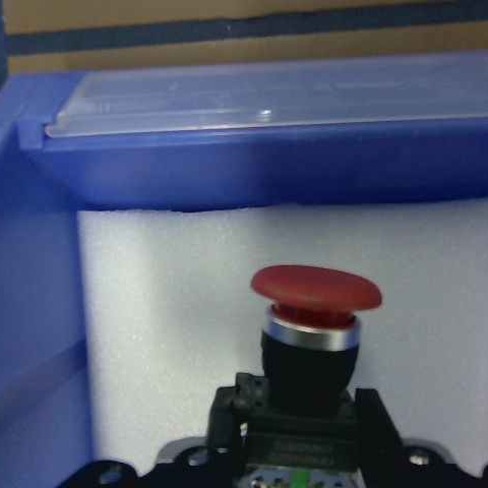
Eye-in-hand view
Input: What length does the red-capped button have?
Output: 37 millimeters
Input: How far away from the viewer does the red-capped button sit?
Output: 130 millimeters
